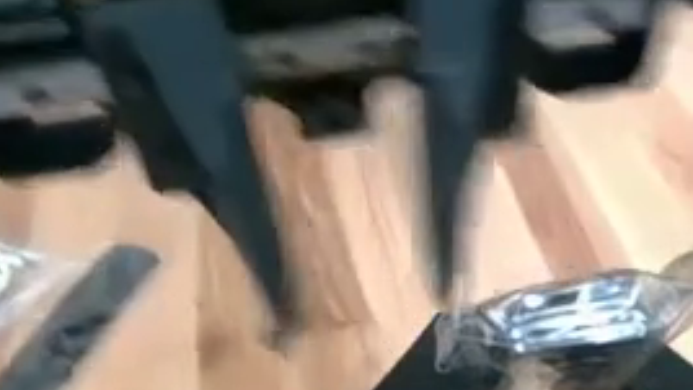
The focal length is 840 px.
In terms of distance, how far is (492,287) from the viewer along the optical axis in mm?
416

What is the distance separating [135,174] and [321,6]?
1.093 feet

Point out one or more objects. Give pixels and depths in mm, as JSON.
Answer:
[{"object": "small crinkled silvery sachet", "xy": [580, 324], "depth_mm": 72}]

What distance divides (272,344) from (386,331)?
5.4 centimetres

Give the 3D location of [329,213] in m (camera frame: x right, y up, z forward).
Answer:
(-0.008, -0.010, 0.473)

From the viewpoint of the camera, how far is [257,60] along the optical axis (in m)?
0.209

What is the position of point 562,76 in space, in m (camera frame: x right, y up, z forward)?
(0.061, 0.033, 0.230)

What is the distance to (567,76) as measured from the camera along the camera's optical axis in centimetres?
23.0

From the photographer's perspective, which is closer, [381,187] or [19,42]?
[19,42]

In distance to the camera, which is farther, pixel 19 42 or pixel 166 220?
pixel 166 220

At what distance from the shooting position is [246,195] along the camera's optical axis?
6.69 inches

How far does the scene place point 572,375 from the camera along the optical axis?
76 millimetres

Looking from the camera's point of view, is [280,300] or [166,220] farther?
[166,220]

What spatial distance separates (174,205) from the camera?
489 mm

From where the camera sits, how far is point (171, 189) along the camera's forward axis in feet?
0.700

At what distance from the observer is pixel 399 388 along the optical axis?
0.081 m

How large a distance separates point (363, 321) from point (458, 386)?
0.330m

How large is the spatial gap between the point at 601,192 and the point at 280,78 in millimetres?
302
